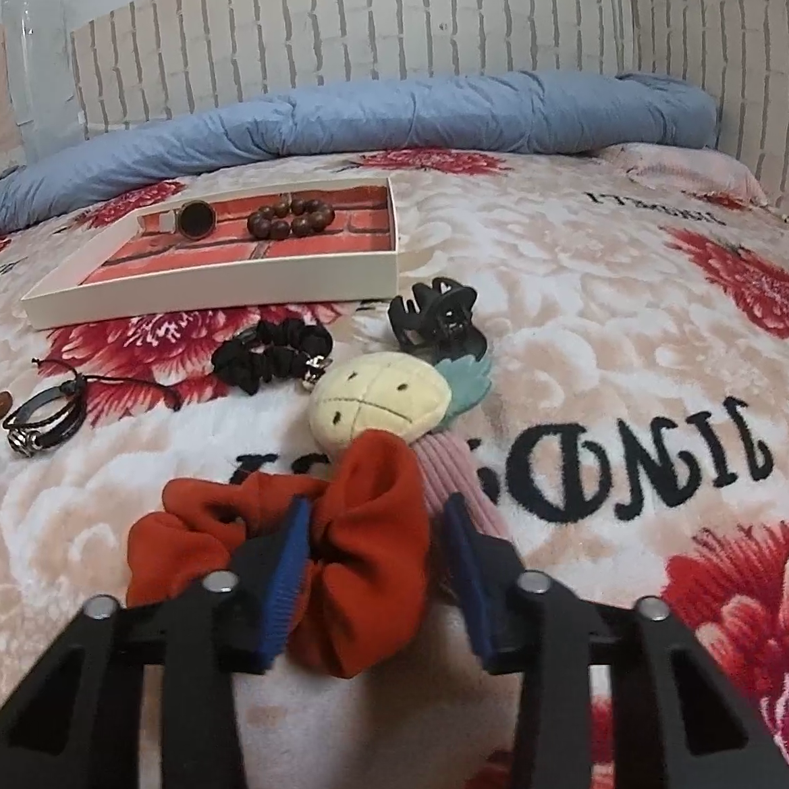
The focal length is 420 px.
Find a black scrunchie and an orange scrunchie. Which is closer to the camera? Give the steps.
Black scrunchie: at (285, 364), depth ≈ 21.1 cm
Orange scrunchie: at (360, 605), depth ≈ 9.2 cm
Compare the depths: 9.2 < 21.1
Closer to the camera: orange scrunchie
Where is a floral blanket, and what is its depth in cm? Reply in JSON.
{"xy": [694, 425], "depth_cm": 16.7}
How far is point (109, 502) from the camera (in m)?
0.159
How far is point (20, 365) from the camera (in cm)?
25.3
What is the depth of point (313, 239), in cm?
36.5
